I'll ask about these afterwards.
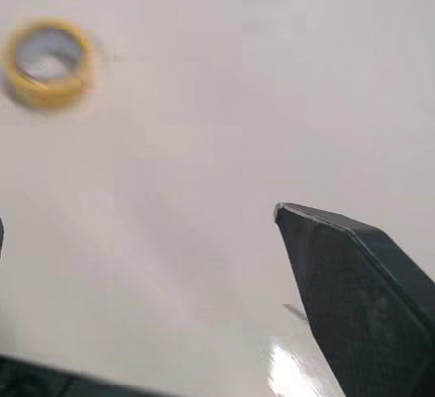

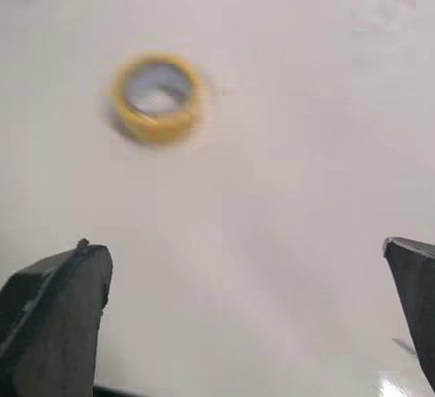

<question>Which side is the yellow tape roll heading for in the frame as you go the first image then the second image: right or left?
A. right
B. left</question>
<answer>A</answer>
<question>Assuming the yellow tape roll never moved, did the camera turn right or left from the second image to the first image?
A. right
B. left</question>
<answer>A</answer>
